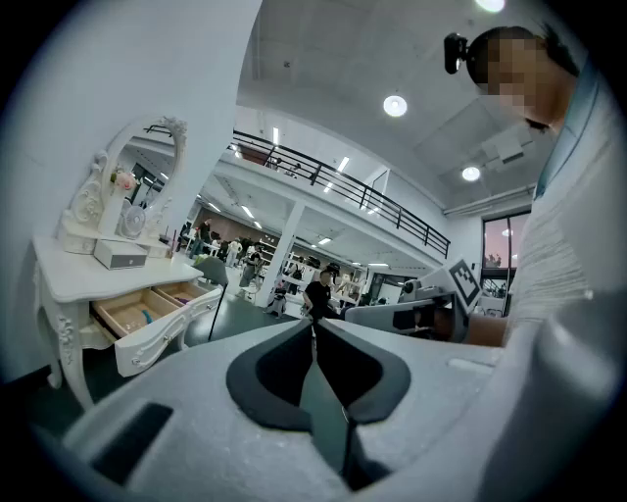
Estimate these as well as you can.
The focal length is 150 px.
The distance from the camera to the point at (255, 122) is 3.88 m.
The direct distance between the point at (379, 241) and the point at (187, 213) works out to 4.05 m.
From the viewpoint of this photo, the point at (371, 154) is 4.02 m away.
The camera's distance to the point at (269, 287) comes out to 3.02 m.
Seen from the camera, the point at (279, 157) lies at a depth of 3.48 m.
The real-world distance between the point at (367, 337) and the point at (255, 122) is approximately 6.04 m.
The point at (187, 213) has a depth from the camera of 1.09 m.
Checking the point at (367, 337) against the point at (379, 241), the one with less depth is the point at (367, 337).
